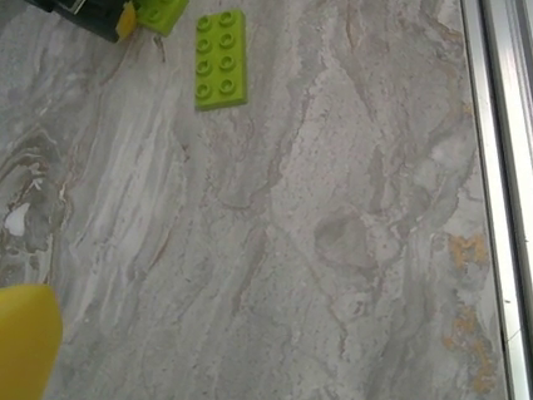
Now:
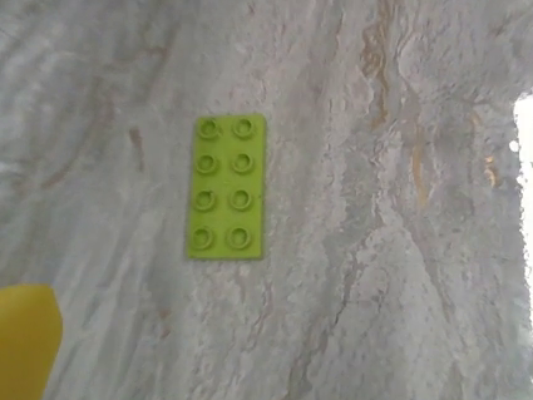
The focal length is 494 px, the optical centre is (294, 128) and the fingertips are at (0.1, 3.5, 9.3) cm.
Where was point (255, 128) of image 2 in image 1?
[234, 17]
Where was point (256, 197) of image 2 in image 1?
[237, 61]
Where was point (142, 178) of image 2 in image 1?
[165, 67]
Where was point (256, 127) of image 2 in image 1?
[235, 16]
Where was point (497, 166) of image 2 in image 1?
[405, 16]
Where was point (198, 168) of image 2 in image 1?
[197, 47]
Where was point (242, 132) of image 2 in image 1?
[225, 20]
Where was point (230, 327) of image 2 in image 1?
[227, 148]
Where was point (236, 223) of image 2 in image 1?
[224, 77]
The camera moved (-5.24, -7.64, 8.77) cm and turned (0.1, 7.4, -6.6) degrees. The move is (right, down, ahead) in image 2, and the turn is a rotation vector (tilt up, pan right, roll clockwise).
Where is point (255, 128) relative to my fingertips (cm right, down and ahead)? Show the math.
In image 1: (234, 17)
Lens distortion: small
With the camera's turn undone = (234, 17) rotated by (-0.1, -7.4, 6.6) degrees = (182, 5)
Shift in y = 5 − 128 = -123 px
Pixels from centre = 5 − 128 = -123 px
Depth = (focal length × move down − pixels from centre × move ahead) / shift = (494 × (-7.64) − (-123) × 8.77) / (-123) = (-3774.16 − (-1078.71)) / (-123) = -2695.45 / (-123) = 21.9 cm
Right of the camera = (x − centre x) × depth / focal length = (255 − 294) × 21.9 / 494 = -1.7 cm
Down from the camera = (y − centre y) × depth / focal length = (128 − 128) × 21.9 / 494 = 0.0 cm
From the fingertips = (right, down, depth) − fingertips = (-1.7, 0.0, 21.9) − (0.1, 3.5, 9.3) = (-1.8, -3.5, 12.6) cm
Between the fingers? no
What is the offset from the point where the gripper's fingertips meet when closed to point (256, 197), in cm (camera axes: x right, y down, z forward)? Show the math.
In image 1: (237, 61)
Lens distortion: small
With the camera's turn undone = (237, 61) rotated by (-0.1, -7.4, 6.6) degrees = (179, 50)
Shift in y = 50 − 197 = -147 px
Pixels from centre = 50 − 128 = -78 px
Depth = (focal length × move down − pixels from centre × move ahead) / shift = (494 × (-7.64) − (-78) × 8.77) / (-147) = (-3774.16 − (-684.06)) / (-147) = -3090.1 / (-147) = 21.0 cm
Right of the camera = (x − centre x) × depth / focal length = (256 − 294) × 21.0 / 494 = -1.6 cm
Down from the camera = (y − centre y) × depth / focal length = (197 − 128) × 21.0 / 494 = 2.9 cm
From the fingertips = (right, down, depth) − fingertips = (-1.6, 2.9, 21.0) − (0.1, 3.5, 9.3) = (-1.7, -0.6, 11.7) cm
Between the fingers? no
